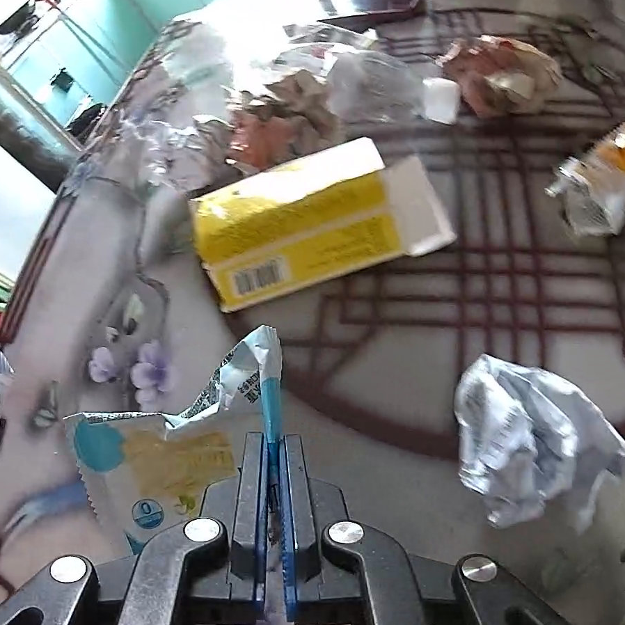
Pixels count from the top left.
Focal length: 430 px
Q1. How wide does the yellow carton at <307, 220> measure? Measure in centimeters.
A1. 7.3 cm

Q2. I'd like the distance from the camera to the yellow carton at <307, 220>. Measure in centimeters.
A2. 22.8 cm

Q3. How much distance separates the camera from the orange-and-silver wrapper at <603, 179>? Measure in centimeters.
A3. 16.2 cm

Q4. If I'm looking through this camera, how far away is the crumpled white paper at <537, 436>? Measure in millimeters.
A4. 131 mm

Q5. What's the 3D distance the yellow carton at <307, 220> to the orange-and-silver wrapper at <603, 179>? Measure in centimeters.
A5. 16.9 cm

